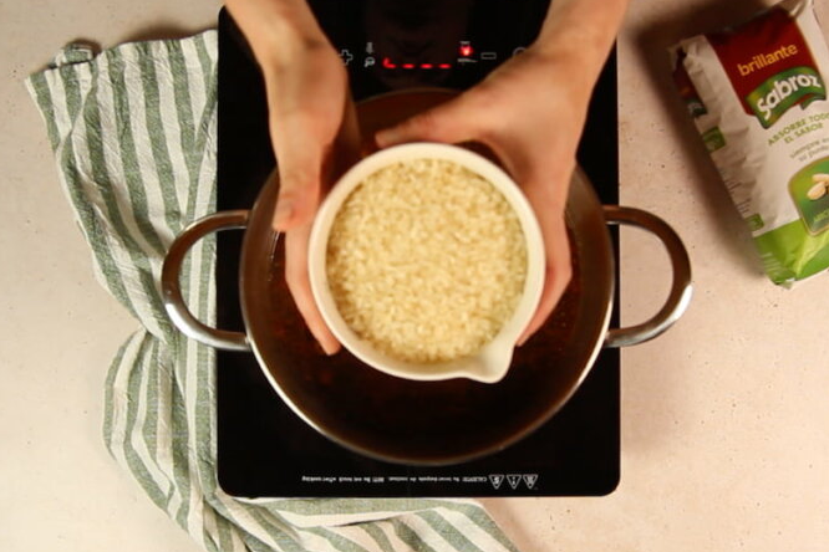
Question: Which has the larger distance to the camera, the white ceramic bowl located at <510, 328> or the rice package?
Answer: rice package

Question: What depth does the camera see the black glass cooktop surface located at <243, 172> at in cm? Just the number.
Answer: 80.6

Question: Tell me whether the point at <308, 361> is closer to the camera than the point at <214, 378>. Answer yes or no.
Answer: Yes

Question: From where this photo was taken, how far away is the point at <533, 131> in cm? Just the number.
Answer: 64.9

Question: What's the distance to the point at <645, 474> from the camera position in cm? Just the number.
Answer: 86.5

